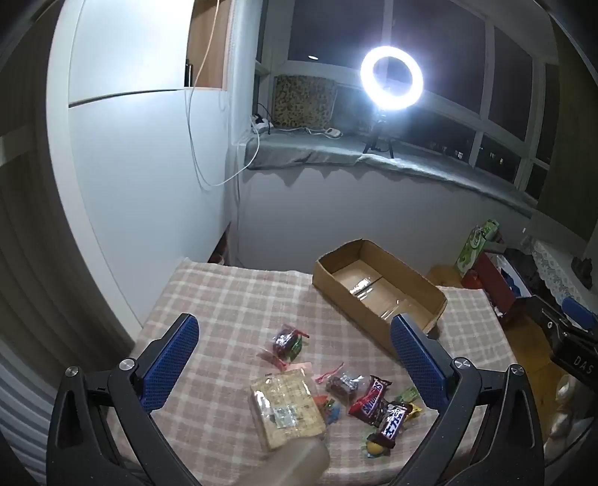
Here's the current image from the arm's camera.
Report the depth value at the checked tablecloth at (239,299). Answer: 44.1cm
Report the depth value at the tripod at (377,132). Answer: 78.1cm
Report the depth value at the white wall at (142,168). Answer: 31.5cm
